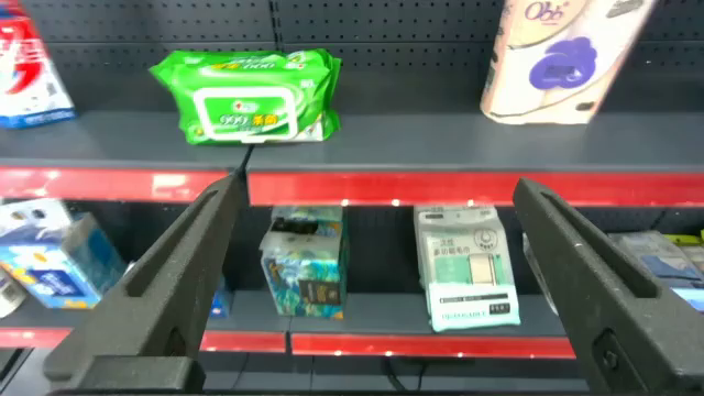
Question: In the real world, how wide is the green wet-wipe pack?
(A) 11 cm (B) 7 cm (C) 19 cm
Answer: A

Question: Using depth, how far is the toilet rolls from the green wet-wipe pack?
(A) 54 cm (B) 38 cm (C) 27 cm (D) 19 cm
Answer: B

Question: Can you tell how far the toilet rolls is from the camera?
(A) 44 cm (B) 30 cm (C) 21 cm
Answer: A

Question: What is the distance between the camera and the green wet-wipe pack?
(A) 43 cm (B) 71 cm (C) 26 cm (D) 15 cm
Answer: A

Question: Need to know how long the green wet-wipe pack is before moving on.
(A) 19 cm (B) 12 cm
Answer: A

